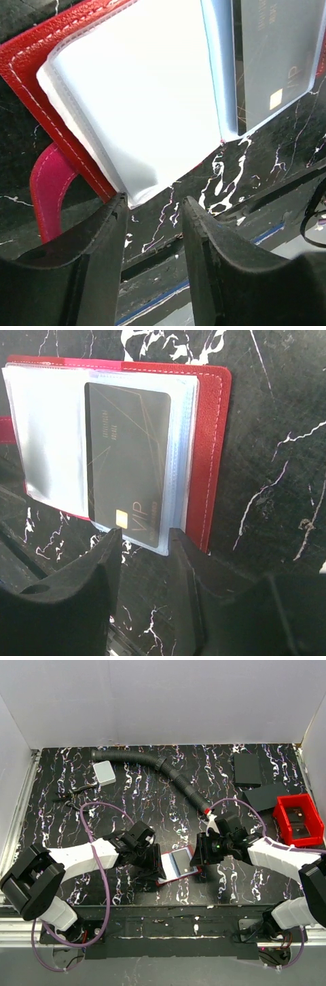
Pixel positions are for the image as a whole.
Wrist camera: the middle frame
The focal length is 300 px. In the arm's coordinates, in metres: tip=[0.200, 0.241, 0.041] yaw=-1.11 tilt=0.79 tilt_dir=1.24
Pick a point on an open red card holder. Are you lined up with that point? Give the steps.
Open red card holder: at (210, 452)
Where the gripper would land if it went straight down: (163, 521)
Offset right in the image ~ 0.024 m
Offset up in the image ~ 0.041 m
Image right, in the arm's axes = (cos(yaw), sin(yaw)) = (cos(-1.11), sin(-1.11)) = (0.445, -0.896)
Image up, in the arm's axes = (-sin(yaw), cos(yaw)) = (0.896, 0.445)
Move = offset right * image right + offset up * image up = 0.024 * (0.445, -0.896) + 0.041 * (0.896, 0.445) = (0.047, -0.003) m
New position = tip + move = (0.200, 0.241) + (0.047, -0.003) = (0.247, 0.238) m
Distance to move = sqrt(0.047**2 + (-0.003)**2) = 0.047 m
Lined up (within 0.02 m)? 0.047 >= 0.02, so no
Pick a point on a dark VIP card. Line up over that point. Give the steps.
Dark VIP card: at (128, 458)
Where the gripper would land if it went straight down: (163, 521)
Offset right in the image ~ -0.022 m
Offset up in the image ~ 0.033 m
Image right, in the arm's axes = (cos(yaw), sin(yaw)) = (cos(-1.11), sin(-1.11)) = (0.445, -0.896)
Image up, in the arm's axes = (-sin(yaw), cos(yaw)) = (0.896, 0.445)
Move = offset right * image right + offset up * image up = -0.022 * (0.445, -0.896) + 0.033 * (0.896, 0.445) = (0.020, 0.034) m
New position = tip + move = (0.200, 0.241) + (0.020, 0.034) = (0.220, 0.275) m
Distance to move = sqrt(0.020**2 + 0.034**2) = 0.039 m
Lined up already (within 0.02 m)? 0.039 >= 0.02, so no
